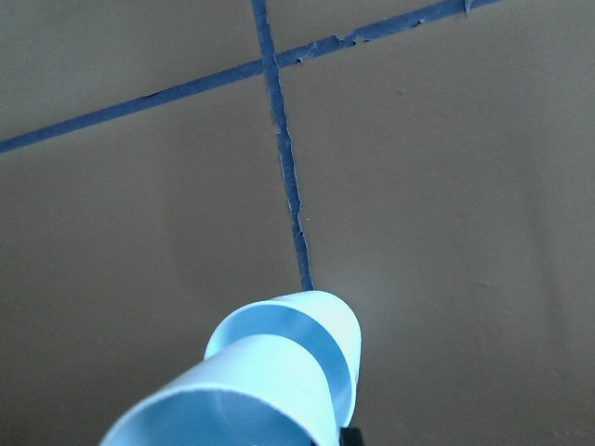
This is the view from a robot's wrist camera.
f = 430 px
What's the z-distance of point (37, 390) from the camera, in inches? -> 14.1
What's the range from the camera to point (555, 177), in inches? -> 9.4
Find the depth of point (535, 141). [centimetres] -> 24.0
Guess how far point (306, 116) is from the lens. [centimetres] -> 27.9
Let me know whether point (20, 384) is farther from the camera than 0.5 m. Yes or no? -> No
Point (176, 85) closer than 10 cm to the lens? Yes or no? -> No
